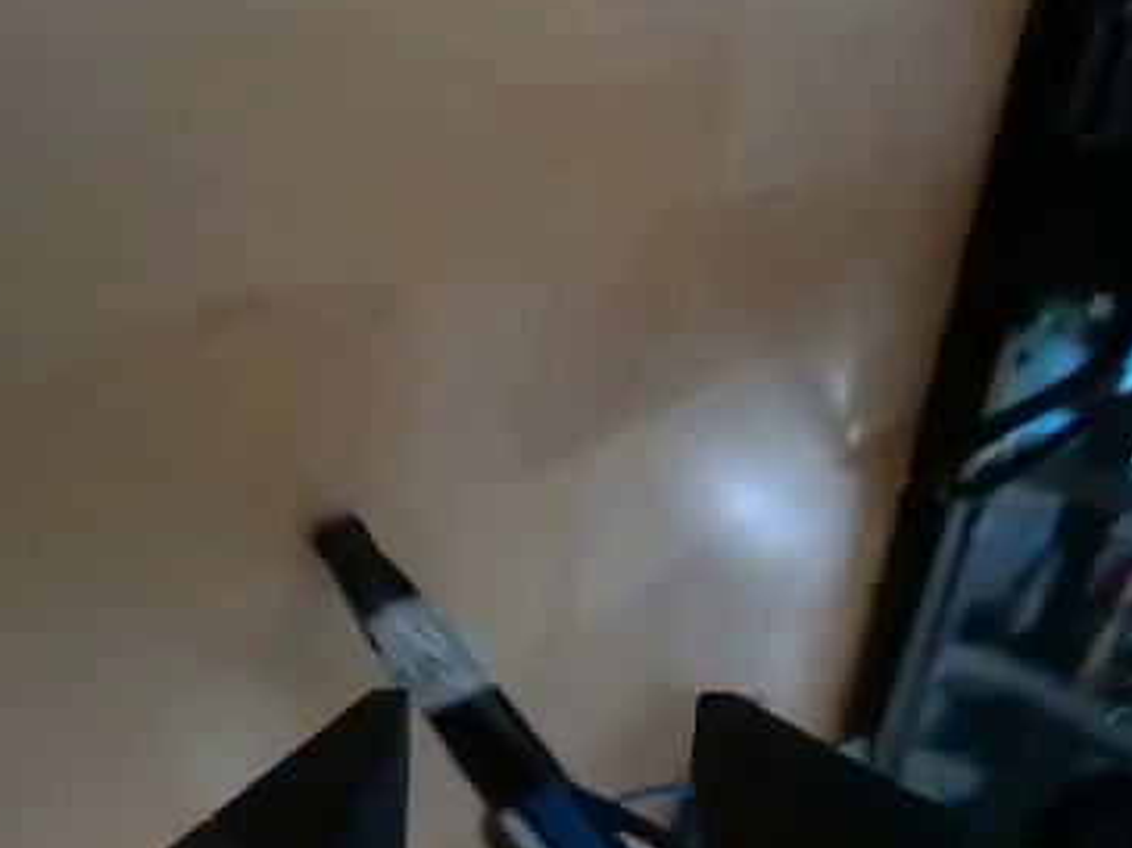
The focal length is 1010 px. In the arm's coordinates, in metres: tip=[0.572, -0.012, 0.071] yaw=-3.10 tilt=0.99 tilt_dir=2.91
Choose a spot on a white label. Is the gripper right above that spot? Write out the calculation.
White label: at (435, 671)
Spot straight below the gripper: (216, 563)
Gap right in the image ≈ 0.017 m
Gap up in the image ≈ -0.019 m
Image right, in the arm's axes = (cos(yaw), sin(yaw)) = (cos(-3.10), sin(-3.10)) = (-0.999, -0.042)
Image up, in the arm's axes = (-sin(yaw), cos(yaw)) = (0.042, -0.999)
Move = gap right · image right + gap up · image up = 0.017 · (-0.999, -0.042) + (-0.019) · (0.042, -0.999) = (-0.018, 0.018) m
Target = tip + move = (0.572, -0.012) + (-0.018, 0.018) = (0.554, 0.006) m
Length of the move = √((-0.018)² + 0.018²) = 0.025 m
Lined up (within 0.02 m)? 0.025 ≥ 0.02, so no
